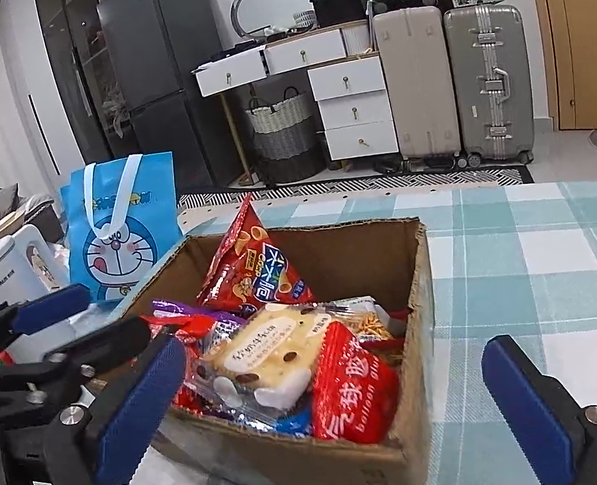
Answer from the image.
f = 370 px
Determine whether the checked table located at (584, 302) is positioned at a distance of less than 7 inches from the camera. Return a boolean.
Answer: False
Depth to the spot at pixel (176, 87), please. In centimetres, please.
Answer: Roughly 216.9 centimetres.
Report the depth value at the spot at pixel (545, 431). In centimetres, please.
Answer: About 6.0 centimetres.
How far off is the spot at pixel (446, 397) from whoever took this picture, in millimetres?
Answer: Around 230 millimetres.
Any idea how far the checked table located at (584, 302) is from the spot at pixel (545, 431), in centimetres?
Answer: It's about 27.2 centimetres.
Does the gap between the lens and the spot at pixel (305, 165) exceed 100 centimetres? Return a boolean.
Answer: True
